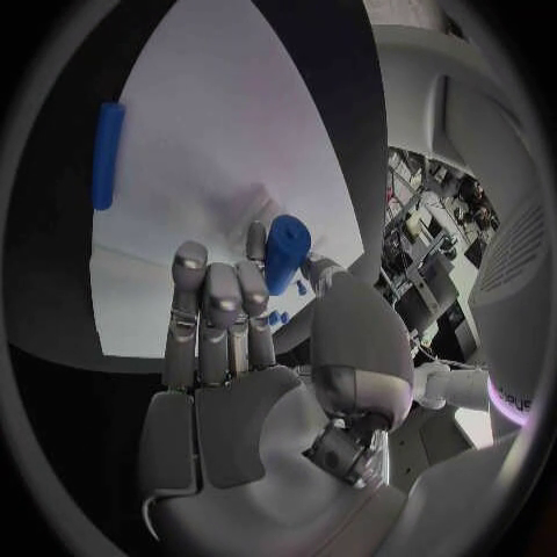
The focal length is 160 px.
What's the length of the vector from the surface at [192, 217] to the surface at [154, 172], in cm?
4.2 cm
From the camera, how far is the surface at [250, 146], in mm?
96 mm
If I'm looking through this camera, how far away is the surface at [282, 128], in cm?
9.4 cm
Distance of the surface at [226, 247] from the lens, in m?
0.151 m
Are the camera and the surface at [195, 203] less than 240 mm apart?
yes
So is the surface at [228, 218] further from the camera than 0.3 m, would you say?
no
